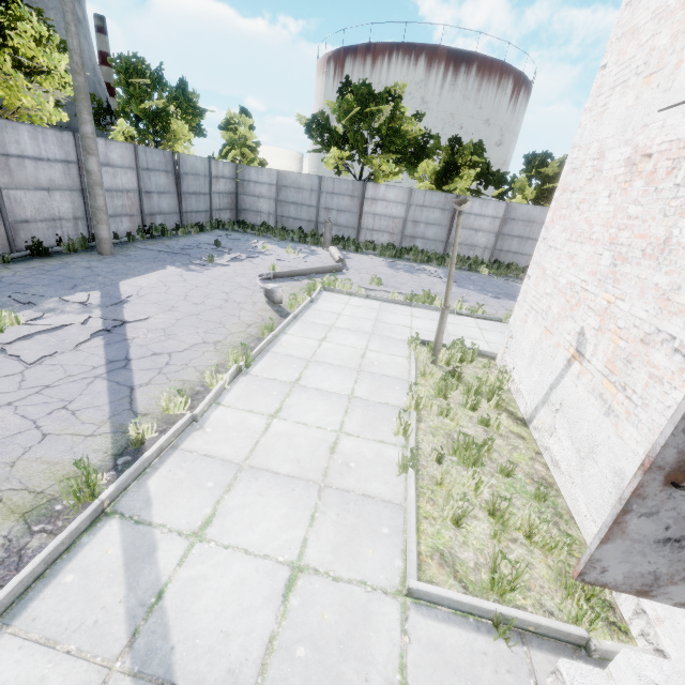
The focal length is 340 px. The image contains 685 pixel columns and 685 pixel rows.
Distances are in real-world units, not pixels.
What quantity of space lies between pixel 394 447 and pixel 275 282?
8.34 metres

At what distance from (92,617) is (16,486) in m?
1.82

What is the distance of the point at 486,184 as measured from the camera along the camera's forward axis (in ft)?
83.2

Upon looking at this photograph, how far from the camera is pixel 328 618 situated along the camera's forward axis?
2822mm

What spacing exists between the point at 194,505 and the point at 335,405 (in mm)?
2553

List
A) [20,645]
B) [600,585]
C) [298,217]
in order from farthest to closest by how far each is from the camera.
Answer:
[298,217] > [20,645] > [600,585]

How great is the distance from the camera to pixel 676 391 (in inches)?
120

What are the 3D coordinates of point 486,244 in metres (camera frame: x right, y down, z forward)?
(9.10, -6.19, 21.66)

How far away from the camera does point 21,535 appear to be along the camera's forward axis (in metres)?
3.10

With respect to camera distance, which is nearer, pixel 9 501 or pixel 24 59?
pixel 9 501

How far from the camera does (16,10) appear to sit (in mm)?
14234

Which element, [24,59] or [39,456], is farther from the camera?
[24,59]

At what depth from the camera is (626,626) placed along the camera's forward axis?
306cm

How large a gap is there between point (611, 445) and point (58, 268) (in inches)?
526

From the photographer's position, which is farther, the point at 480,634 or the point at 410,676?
the point at 480,634

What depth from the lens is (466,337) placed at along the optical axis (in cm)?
921

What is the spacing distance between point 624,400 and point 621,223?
2.29 m

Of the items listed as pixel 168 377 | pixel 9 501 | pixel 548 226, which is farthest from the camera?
pixel 548 226

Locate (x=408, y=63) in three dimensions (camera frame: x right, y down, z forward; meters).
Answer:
(13.22, -56.02, 68.81)

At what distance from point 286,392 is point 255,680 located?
3679 millimetres

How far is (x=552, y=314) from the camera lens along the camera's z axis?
5672 mm

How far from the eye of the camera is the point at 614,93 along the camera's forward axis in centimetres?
510

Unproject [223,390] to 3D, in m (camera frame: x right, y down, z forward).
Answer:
(-1.93, 0.77, 5.54)
